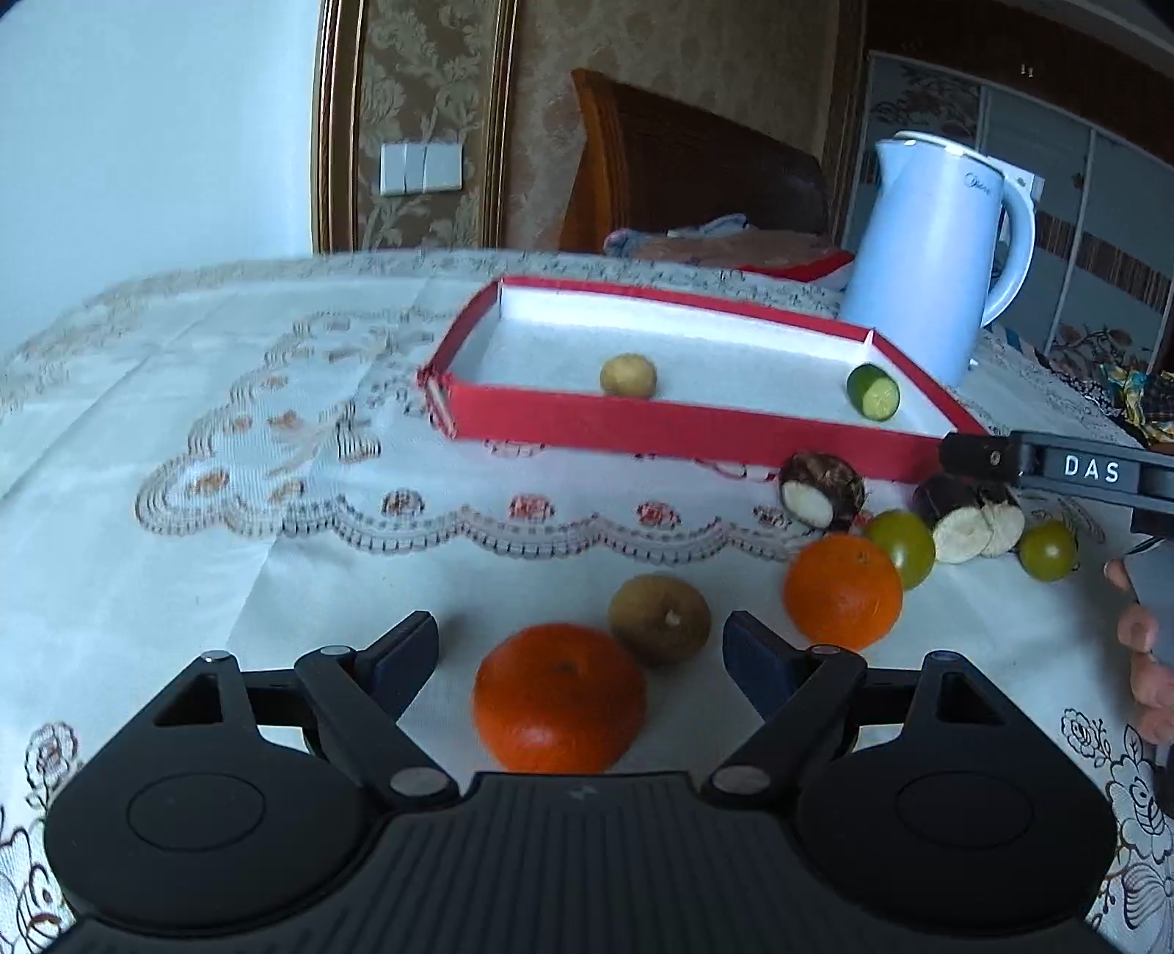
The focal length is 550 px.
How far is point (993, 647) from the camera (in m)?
0.18
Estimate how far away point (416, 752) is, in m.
0.07
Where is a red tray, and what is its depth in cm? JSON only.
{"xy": [752, 379], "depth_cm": 35.8}
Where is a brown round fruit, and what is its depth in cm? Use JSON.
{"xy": [658, 617], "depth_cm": 15.7}
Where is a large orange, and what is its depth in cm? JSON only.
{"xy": [560, 690], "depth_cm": 12.2}
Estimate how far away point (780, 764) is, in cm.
6.3
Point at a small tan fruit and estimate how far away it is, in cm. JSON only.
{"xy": [629, 376], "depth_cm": 29.6}
